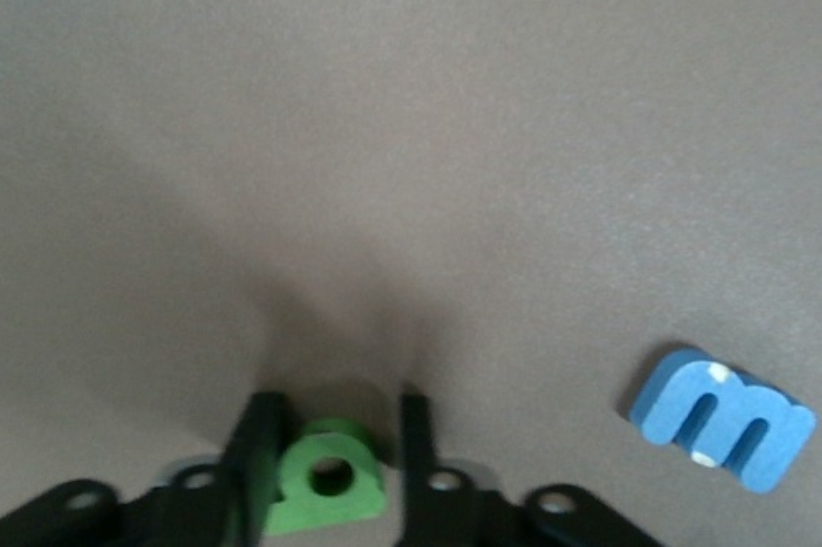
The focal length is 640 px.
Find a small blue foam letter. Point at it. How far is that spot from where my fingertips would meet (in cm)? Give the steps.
Where the fingertips would meet: at (337, 455), depth: about 16.4 cm
Small blue foam letter: at (739, 425), depth: about 14.8 cm
Ahead = object depth - fingertip depth = 14.8 - 16.4 = -1.6 cm
Right of the fingertips: about 9.4 cm
Down from the fingertips: about -1.3 cm
Total distance = sqrt(ahead^2 + right^2 + down^2) = sqrt((-1.6)^2 + 9.4^2 + (-1.3)^2) = 9.6 cm
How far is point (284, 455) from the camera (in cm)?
14.8
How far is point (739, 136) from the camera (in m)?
0.144
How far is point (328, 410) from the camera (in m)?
0.156
